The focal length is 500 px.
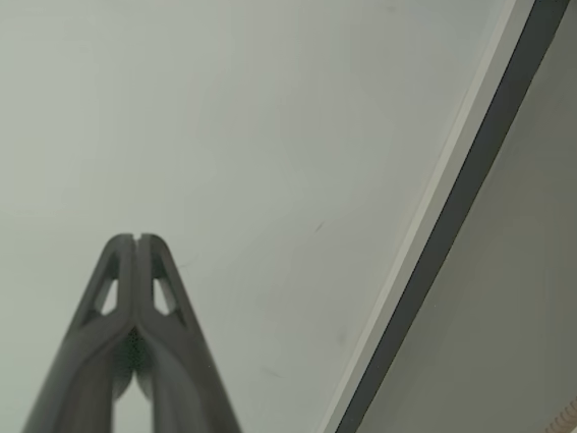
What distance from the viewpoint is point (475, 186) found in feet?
2.345

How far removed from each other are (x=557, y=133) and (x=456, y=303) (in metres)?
0.248

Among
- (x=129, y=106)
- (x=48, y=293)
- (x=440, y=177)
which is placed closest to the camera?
(x=129, y=106)

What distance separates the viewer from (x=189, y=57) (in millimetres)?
513

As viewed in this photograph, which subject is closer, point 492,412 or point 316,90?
point 316,90

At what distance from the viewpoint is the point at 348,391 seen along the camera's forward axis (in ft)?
2.793

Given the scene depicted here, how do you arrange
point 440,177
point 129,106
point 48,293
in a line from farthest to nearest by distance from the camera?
point 440,177
point 48,293
point 129,106

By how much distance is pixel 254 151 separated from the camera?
0.592 metres

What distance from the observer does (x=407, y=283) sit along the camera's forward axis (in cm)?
75.9

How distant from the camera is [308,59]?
1.832ft

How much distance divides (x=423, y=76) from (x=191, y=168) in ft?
0.914

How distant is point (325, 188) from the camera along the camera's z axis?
2.127ft

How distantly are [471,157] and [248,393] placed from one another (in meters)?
0.463

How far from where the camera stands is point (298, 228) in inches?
26.25

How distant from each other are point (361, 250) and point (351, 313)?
110mm

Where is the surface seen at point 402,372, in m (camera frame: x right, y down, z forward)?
(0.168, 0.240, 0.837)

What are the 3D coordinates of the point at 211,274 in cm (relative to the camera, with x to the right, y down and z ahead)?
(-10.3, 7.7, 66.2)

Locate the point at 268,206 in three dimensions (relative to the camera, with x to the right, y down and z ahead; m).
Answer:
(-0.027, -0.013, 0.635)

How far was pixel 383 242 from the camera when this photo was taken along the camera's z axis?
0.721 metres

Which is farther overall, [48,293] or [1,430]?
[1,430]

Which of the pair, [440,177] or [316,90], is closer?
[316,90]

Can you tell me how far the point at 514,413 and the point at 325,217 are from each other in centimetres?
31.0

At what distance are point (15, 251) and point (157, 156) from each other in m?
0.217
